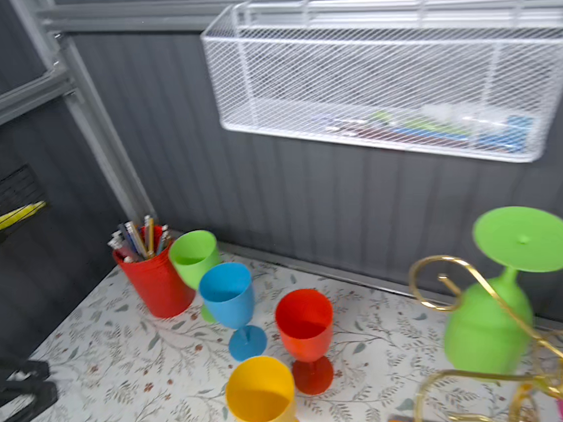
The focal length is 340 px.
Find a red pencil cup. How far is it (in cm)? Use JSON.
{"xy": [165, 294], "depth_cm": 66.7}
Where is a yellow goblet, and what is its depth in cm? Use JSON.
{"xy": [262, 402], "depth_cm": 47.0}
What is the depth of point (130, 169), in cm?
83.2
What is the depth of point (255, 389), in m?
0.46
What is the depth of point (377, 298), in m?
0.68
